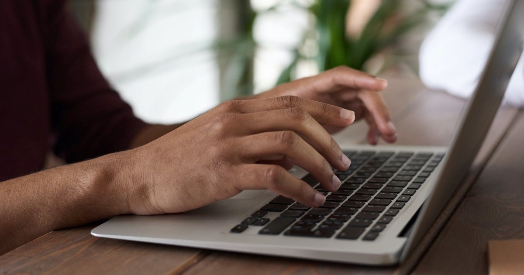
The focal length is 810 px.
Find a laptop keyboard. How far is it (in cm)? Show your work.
Position in the image: (351, 199)
Edge pixels: (233, 232), (442, 157)
Size in pixels = sqrt((442 - 233)^2 + (232 - 157)^2) = 222 px
Actual size: about 18.5 cm
Depth = focal length * actual size / size in pixels = 810 * 18.5 / 222 = 67.5 cm
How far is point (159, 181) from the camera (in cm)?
68.1
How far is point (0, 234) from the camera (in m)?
0.700
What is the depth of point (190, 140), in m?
0.685
